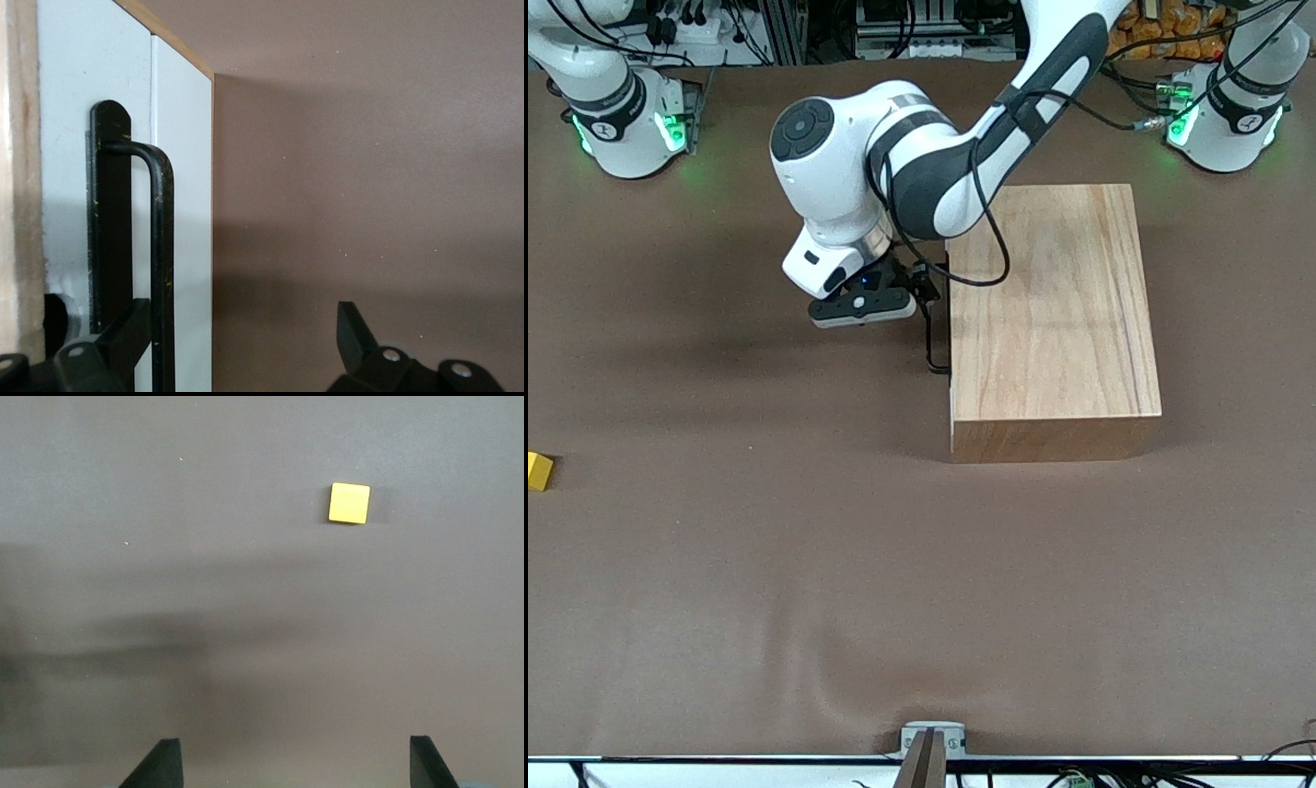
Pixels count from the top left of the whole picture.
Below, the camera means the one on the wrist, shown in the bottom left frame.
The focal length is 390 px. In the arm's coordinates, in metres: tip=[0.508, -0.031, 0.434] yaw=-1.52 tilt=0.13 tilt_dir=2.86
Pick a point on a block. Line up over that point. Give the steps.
Block: at (349, 503)
Where the gripper would land: (324, 571)
Offset right in the image ~ 0.037 m
Offset up in the image ~ 0.100 m
Image right, in the arm's axes = (cos(yaw), sin(yaw)) = (cos(-1.52), sin(-1.52)) = (0.051, -0.999)
Image up, in the arm's axes = (-sin(yaw), cos(yaw)) = (0.999, 0.051)
Move = offset right * image right + offset up * image up = 0.037 * (0.051, -0.999) + 0.100 * (0.999, 0.051) = (0.102, -0.032) m
New position = tip + move = (0.508, -0.031) + (0.102, -0.032) = (0.610, -0.063) m
Distance to move = sqrt(0.102**2 + (-0.032)**2) = 0.107 m
Lined up before moving (within 0.02 m)? 0.107 >= 0.02, so no
